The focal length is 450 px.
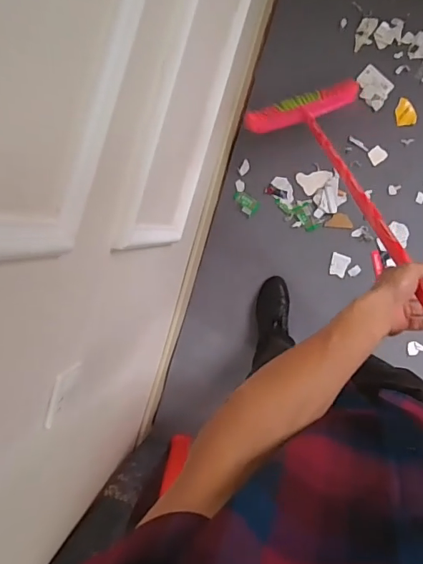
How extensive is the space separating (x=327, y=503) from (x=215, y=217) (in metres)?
1.136

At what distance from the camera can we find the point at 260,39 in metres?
1.287

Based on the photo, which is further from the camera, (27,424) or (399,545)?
(27,424)

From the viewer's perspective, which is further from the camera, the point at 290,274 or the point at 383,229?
the point at 290,274

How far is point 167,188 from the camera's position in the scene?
1.014 meters

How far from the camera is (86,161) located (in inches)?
21.12

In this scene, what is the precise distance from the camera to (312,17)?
4.248 feet

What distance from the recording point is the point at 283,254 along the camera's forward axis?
139.2cm

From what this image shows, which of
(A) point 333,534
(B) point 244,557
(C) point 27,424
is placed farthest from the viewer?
(C) point 27,424

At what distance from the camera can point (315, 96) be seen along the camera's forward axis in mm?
1212

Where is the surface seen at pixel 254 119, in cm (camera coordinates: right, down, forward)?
(12.6, -46.9, 126.5)

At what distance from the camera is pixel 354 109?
1293mm

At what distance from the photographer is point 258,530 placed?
29.5 centimetres

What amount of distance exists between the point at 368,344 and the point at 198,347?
39.68 inches

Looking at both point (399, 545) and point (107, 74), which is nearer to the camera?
point (399, 545)

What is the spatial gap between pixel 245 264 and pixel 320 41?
2.336 feet

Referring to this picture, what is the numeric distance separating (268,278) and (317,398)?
992 mm

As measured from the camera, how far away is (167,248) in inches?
44.14

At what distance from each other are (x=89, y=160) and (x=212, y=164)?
84.8 cm

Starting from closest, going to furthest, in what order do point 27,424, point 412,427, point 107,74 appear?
point 412,427 → point 107,74 → point 27,424

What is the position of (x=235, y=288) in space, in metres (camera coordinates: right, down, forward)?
(0.080, 0.018, 1.436)

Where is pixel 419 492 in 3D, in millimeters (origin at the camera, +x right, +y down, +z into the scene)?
(160, 160, 338)

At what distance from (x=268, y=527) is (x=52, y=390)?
1.557 ft
